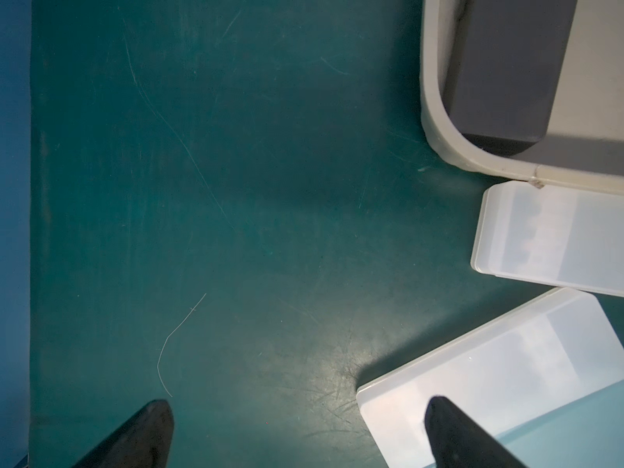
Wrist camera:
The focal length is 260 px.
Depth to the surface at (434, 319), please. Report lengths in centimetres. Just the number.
22.9

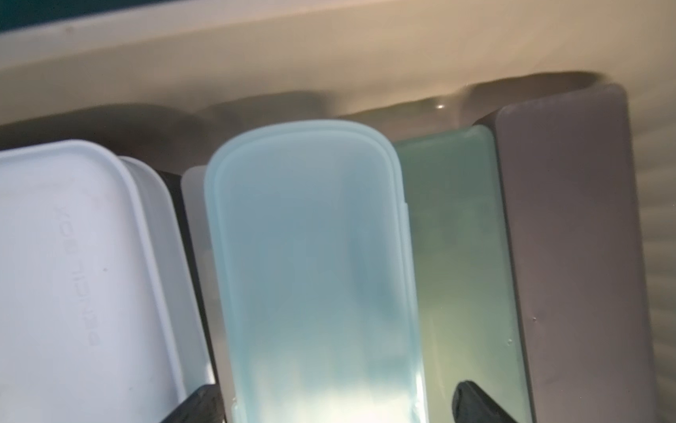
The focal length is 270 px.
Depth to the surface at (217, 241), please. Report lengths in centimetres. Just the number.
9.4

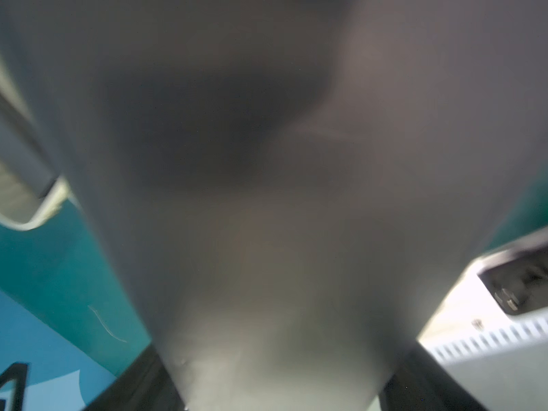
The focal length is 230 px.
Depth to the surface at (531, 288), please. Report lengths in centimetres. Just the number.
22.8

